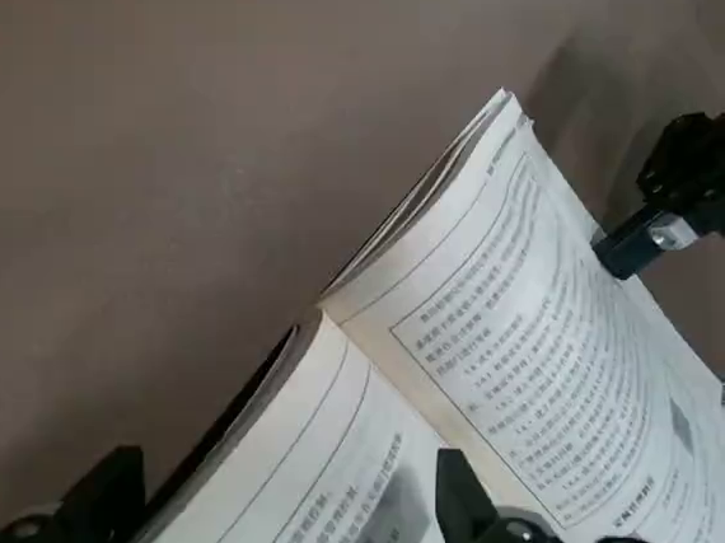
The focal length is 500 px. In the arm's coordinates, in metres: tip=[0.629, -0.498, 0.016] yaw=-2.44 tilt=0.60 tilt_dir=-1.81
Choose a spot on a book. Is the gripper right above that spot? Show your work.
Book: at (522, 313)
Going straight down, the gripper lands at: (294, 455)
Gap right in the image ≈ 0.088 m
Gap up in the image ≈ 0.050 m
Image right, in the arm's axes = (cos(yaw), sin(yaw)) = (cos(-2.44), sin(-2.44)) = (-0.764, -0.645)
Image up, in the arm's axes = (-sin(yaw), cos(yaw)) = (0.645, -0.764)
Move = gap right × image right + gap up × image up = 0.088 × (-0.764, -0.645) + 0.050 × (0.645, -0.764) = (-0.035, -0.095) m
Target = tip + move = (0.629, -0.498) + (-0.035, -0.095) = (0.594, -0.593) m
Distance to move = √((-0.035)² + (-0.095)²) = 0.101 m
Lined up (within 0.02 m)? 0.101 ≥ 0.02, so no
